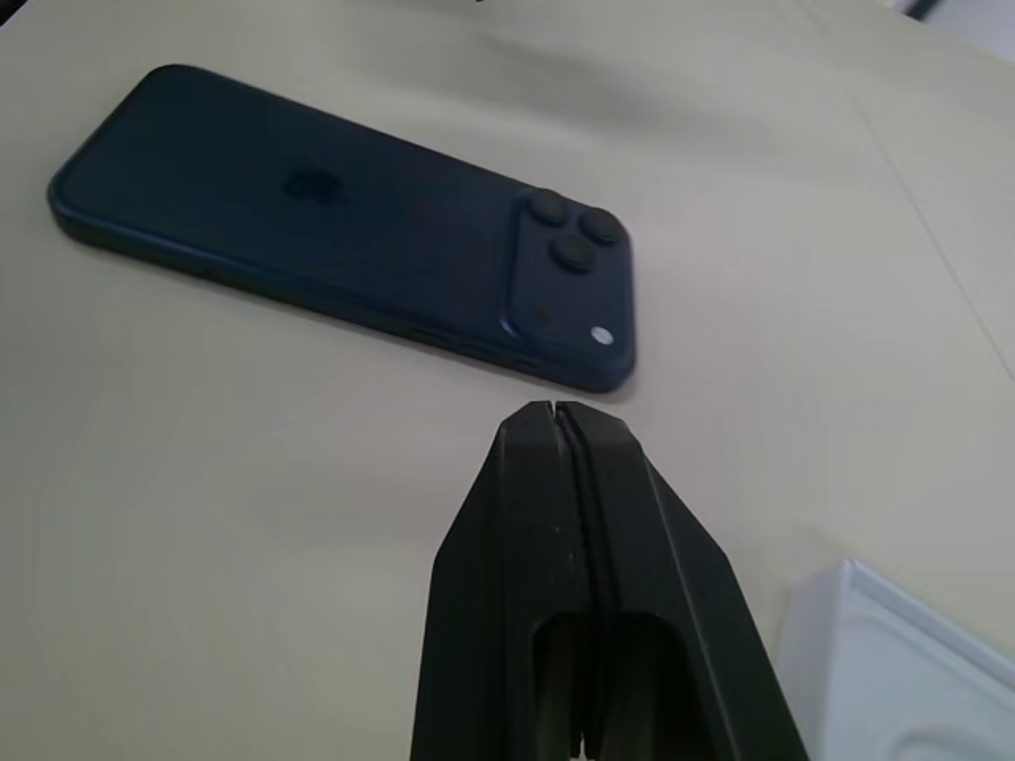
How long would the phone be if I held it up to a ruler? Tell me briefly.

167 millimeters or so.

From the camera, how far is the phone? Tell me briefly.

It's roughly 199 millimeters from the lens.

